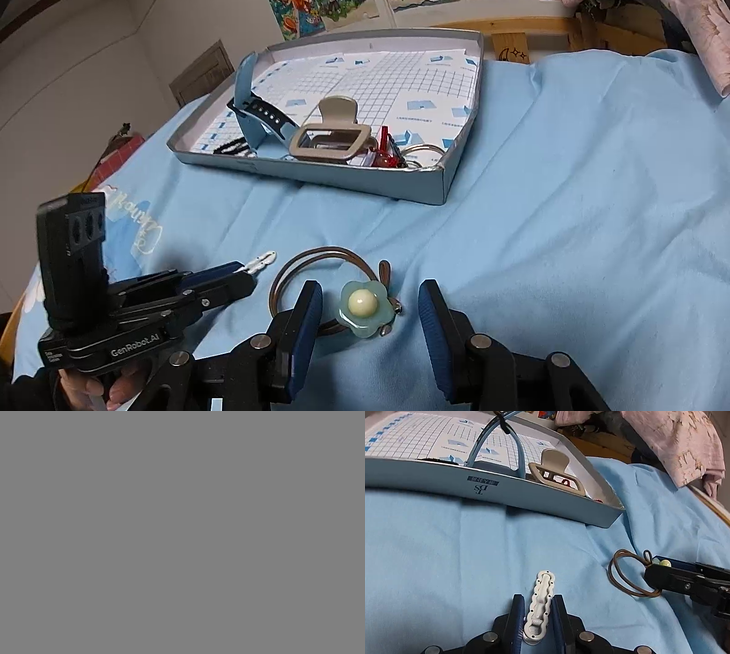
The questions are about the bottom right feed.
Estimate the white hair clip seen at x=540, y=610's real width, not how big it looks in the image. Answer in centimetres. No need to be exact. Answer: About 1 cm
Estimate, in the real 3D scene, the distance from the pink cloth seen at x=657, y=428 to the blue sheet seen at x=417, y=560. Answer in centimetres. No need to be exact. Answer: About 58 cm
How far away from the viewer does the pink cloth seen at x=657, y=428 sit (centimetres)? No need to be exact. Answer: About 35 cm
